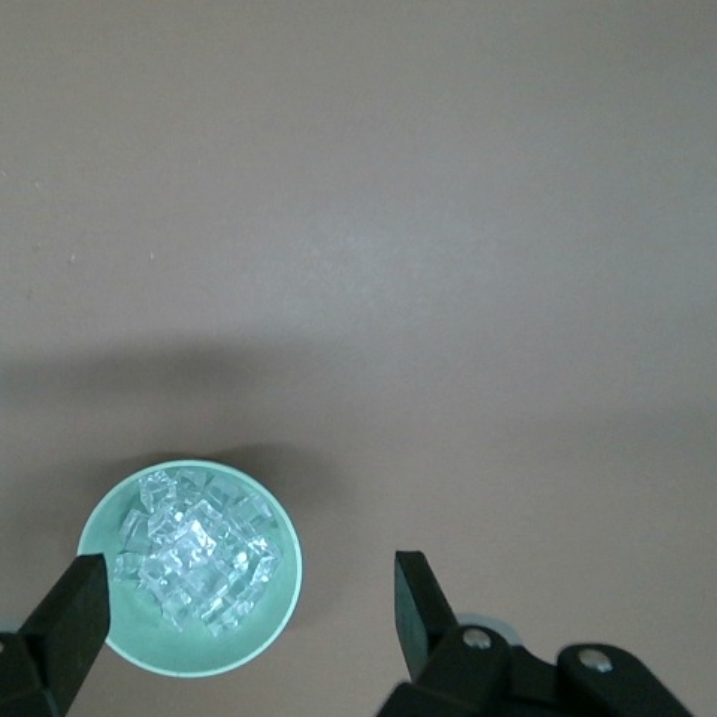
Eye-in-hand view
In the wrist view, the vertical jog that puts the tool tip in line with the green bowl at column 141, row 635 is one hundred thirty-seven millimetres down.
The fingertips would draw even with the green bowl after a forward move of one hundred eighty-seven millimetres.
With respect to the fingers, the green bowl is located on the left.
